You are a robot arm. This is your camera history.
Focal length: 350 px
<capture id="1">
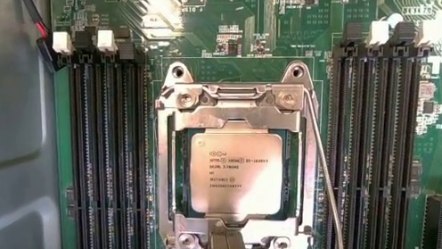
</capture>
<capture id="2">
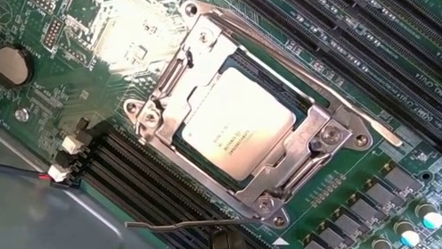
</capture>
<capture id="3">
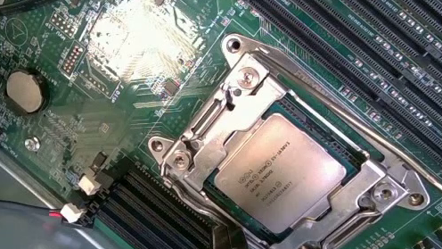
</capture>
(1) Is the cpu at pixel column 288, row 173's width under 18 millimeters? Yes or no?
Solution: no
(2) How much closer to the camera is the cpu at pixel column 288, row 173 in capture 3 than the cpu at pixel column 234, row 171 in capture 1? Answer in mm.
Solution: 22
